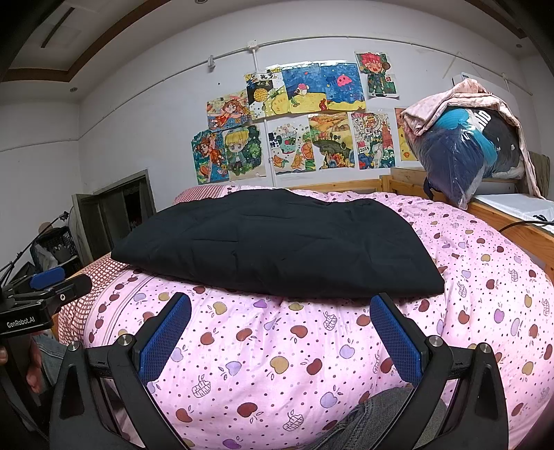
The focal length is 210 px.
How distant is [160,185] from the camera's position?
4.870ft

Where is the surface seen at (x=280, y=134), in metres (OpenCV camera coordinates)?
(0.013, -0.624, 1.250)

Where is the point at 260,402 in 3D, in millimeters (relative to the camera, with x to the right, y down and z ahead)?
(-18, 164, 160)

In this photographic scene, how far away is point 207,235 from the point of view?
28.8cm

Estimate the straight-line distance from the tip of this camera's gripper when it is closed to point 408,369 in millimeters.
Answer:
88

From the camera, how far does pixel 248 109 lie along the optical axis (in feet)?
4.00

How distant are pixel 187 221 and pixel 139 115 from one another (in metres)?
1.70

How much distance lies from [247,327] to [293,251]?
0.11 meters

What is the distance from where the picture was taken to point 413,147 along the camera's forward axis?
65.3 centimetres

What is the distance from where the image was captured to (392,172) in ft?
3.76

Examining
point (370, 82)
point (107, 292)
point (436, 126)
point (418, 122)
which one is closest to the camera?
point (107, 292)

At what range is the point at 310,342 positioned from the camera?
0.21m

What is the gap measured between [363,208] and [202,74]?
4.987 ft

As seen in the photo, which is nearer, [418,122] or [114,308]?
[114,308]

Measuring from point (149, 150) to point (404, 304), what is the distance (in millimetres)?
1847

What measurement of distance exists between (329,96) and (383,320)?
140.0cm

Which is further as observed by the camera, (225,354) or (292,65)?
(292,65)

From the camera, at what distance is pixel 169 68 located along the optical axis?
1.14 m

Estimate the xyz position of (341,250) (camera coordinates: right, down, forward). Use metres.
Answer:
(0.076, 0.020, 0.255)

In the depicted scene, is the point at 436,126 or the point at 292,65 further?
the point at 292,65

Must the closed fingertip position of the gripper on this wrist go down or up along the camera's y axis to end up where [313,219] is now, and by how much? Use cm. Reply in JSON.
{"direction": "up", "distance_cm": 5.8}

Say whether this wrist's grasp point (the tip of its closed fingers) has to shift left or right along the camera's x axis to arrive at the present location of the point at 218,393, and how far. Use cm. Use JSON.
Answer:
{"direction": "left", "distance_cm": 6.1}

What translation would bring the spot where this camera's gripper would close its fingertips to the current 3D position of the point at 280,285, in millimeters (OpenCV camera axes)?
(1, 27, 131)

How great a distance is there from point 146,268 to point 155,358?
293mm

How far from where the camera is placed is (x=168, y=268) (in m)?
0.29

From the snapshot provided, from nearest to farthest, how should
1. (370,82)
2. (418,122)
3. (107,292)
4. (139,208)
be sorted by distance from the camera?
(107,292) → (418,122) → (370,82) → (139,208)

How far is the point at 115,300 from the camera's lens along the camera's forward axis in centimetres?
24.0
